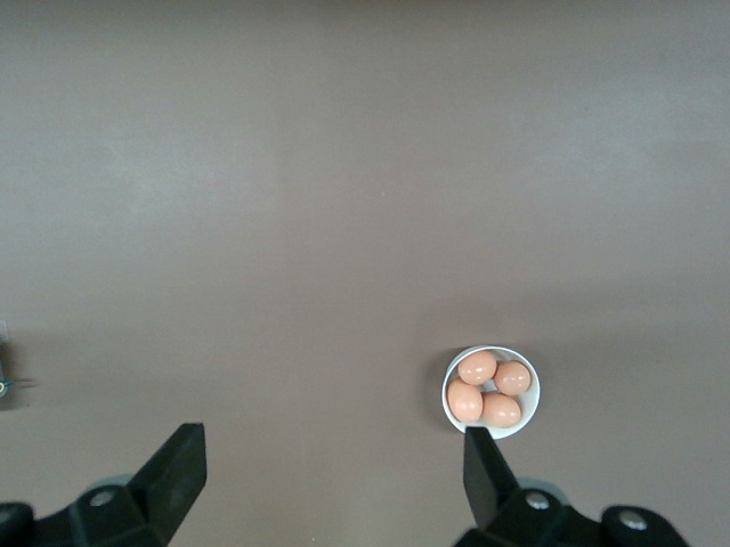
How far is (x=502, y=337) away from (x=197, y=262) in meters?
0.40

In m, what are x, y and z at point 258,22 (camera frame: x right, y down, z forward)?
(-0.129, -0.299, 0.516)

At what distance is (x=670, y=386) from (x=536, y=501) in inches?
23.17

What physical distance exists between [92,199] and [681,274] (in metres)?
0.74

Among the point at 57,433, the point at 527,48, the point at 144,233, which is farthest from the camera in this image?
the point at 57,433

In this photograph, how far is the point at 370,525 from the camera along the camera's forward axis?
0.60 metres

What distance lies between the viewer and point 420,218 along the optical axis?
0.54 metres

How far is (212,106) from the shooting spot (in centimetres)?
52.9

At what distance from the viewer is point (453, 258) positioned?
0.55 m

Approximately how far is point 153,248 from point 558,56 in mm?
545

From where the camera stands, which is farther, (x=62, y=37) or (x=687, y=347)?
(x=687, y=347)

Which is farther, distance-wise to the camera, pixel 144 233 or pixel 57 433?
pixel 57 433

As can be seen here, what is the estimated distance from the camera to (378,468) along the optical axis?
58.7cm

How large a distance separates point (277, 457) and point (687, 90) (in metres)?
0.69

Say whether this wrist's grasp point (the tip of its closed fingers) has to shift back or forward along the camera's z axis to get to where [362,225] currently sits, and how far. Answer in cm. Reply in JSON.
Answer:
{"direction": "forward", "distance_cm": 38.2}

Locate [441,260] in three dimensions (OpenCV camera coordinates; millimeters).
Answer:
(92, -19, 550)

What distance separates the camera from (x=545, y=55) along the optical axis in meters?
0.52

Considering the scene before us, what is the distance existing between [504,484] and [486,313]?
1.506 feet

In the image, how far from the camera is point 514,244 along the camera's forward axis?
54.6 cm

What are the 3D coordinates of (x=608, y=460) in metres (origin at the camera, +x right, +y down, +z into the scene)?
(0.318, 0.246, 0.578)

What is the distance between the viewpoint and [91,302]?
22.16 inches

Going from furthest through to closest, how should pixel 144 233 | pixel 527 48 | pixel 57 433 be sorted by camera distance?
pixel 57 433 > pixel 144 233 > pixel 527 48

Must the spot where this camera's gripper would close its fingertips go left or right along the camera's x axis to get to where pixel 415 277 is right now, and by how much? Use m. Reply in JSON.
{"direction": "right", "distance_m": 0.071}

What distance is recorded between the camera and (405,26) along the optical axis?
0.52 meters

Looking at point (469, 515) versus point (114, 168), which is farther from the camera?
point (469, 515)

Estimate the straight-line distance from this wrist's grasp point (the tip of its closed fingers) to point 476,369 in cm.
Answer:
39.0

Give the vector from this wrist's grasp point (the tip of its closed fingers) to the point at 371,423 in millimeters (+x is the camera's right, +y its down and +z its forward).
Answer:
(16, 135, 415)
